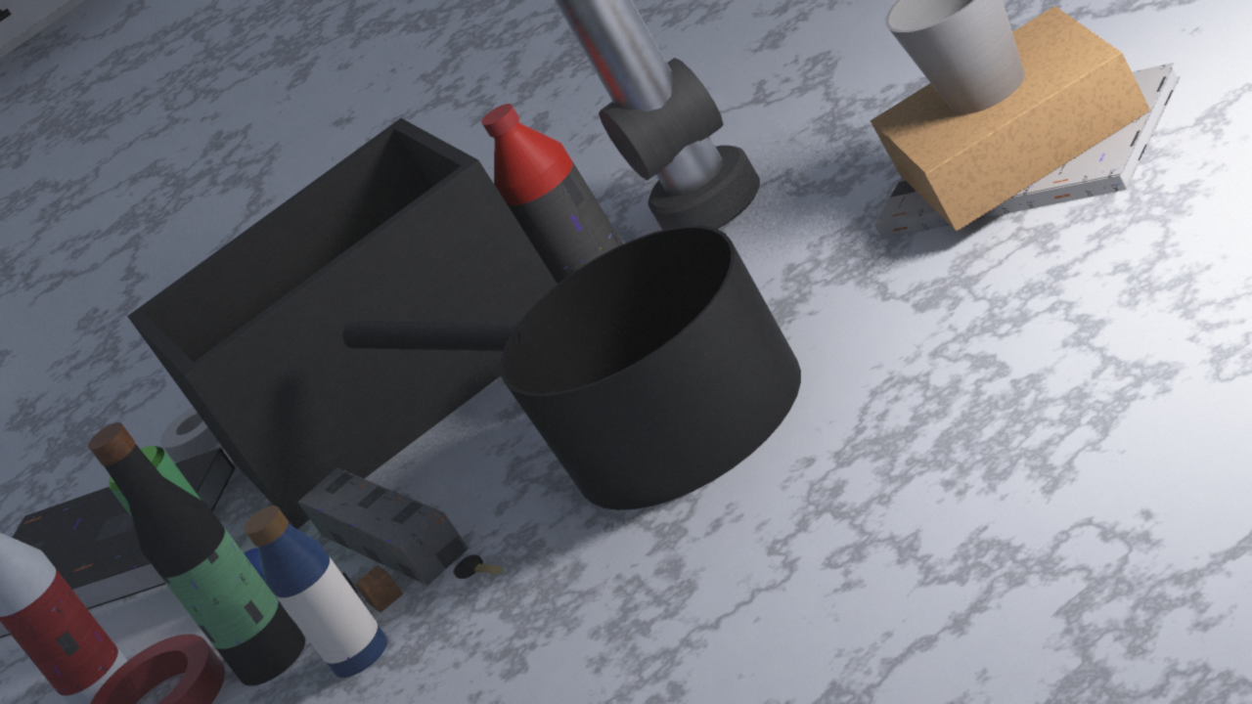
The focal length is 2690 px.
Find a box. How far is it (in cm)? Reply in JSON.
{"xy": [1018, 129], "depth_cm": 203.3}
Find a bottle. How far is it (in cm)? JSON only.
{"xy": [547, 195], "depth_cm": 227.3}
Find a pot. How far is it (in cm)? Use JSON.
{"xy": [655, 401], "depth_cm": 193.1}
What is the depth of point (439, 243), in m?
2.233
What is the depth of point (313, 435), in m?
2.231
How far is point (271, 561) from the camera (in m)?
1.962
